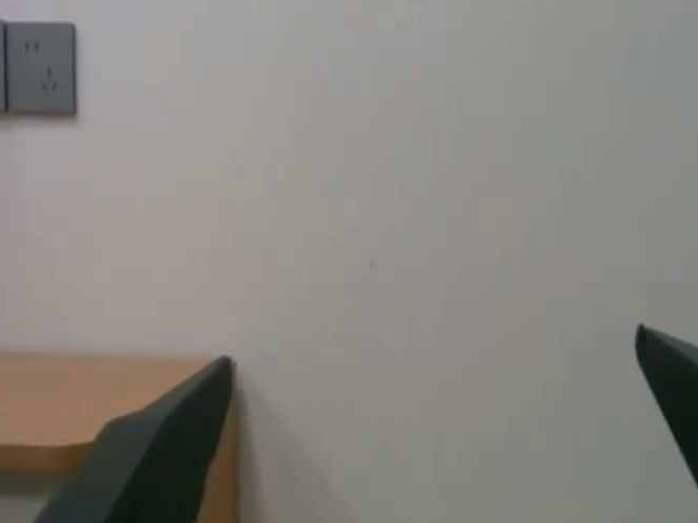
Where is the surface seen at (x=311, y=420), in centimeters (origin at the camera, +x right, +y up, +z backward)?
(-5.1, -16.5, -70.1)

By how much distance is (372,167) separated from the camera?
0.700m

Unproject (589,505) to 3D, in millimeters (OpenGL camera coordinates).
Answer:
(338, -258, -672)

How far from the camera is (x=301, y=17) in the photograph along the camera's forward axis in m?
0.710

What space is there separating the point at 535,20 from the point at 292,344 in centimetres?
46.6

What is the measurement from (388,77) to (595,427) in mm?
462

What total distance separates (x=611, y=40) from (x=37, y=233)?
80.3cm

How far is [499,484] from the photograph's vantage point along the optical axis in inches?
26.84

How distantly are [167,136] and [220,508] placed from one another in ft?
1.232

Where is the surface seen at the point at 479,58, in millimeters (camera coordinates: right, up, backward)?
(177, 206, -691)

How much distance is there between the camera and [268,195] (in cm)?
71.0

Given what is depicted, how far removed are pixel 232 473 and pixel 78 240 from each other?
317 millimetres

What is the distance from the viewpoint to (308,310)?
703 mm

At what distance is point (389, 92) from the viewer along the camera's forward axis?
0.700 metres

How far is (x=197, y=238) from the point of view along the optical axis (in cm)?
71.5

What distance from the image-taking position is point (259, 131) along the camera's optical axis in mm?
712

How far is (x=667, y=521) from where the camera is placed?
0.663 m

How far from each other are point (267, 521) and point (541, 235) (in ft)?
1.579
